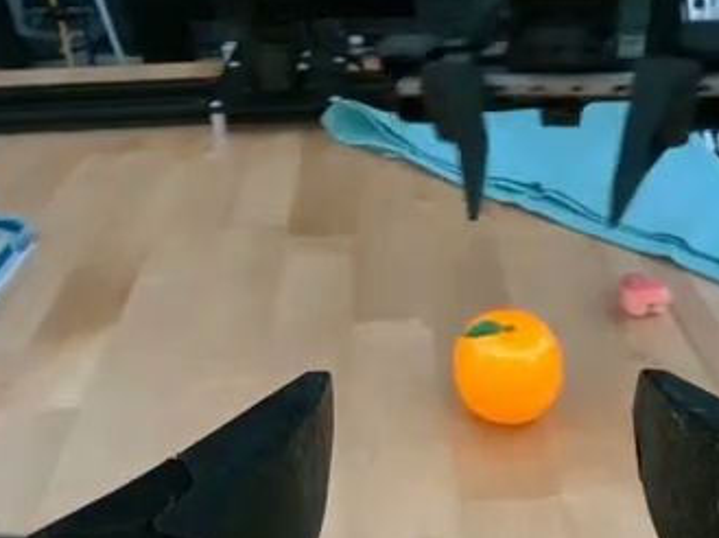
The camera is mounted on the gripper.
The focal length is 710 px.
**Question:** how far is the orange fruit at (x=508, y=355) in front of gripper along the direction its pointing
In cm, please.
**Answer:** 20.0 cm

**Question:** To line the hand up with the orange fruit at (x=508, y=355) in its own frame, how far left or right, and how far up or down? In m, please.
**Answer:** right 0.032 m / down 0.087 m

